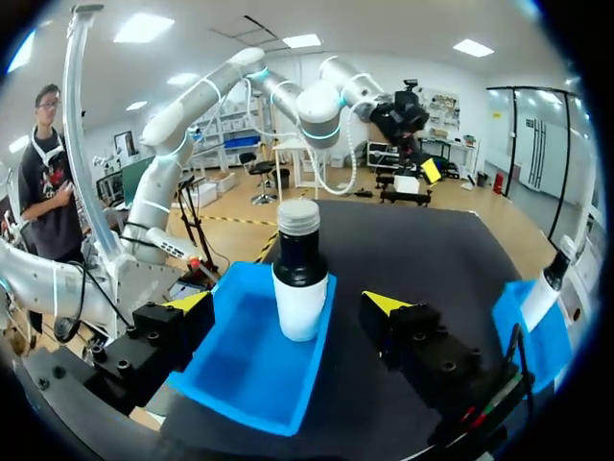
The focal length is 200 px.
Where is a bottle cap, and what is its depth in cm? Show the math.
Location: (303, 225)
Edge pixels: (277, 217), (318, 217)
Size in the image = 318 − 277 = 41 px
Actual size ≈ 3.6 cm
Depth = focal length × actual size ÷ size in the image = 200 × 3.6 ÷ 41 = 17.6 cm
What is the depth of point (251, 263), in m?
0.316
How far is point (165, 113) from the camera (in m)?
0.418
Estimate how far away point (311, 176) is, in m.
3.158
